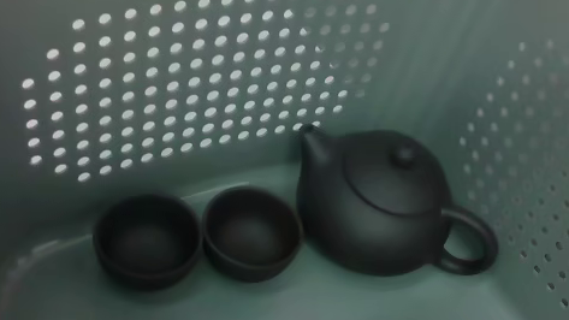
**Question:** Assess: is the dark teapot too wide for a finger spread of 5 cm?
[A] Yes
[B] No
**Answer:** A

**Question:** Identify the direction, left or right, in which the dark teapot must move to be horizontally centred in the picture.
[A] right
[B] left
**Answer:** B

